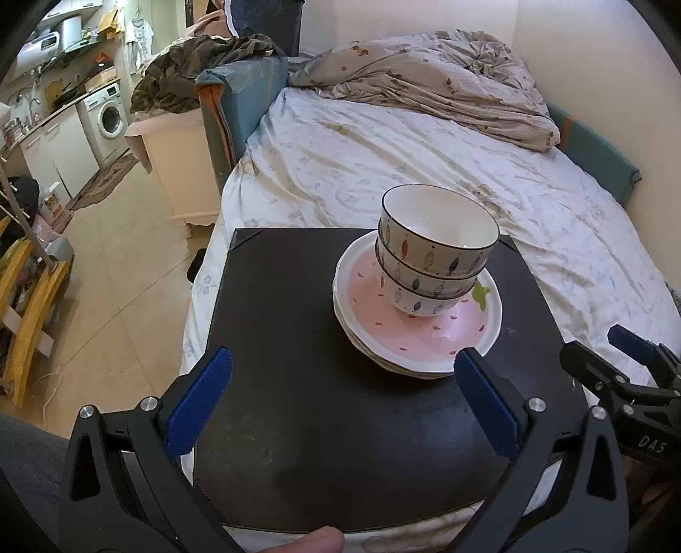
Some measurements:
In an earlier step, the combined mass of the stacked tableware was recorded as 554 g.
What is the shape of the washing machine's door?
The washing machine's door is round.
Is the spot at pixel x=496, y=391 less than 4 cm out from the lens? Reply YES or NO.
NO.
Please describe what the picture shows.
Two grippers with blue pads are positioned near a stack of bowls and plates on a dark board in front of a bed, with a kitchen area and a washing machine in the background.
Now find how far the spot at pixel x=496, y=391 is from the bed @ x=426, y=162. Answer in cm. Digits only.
59.4
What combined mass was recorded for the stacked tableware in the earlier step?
554 g
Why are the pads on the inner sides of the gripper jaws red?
The pads are blue, not red.
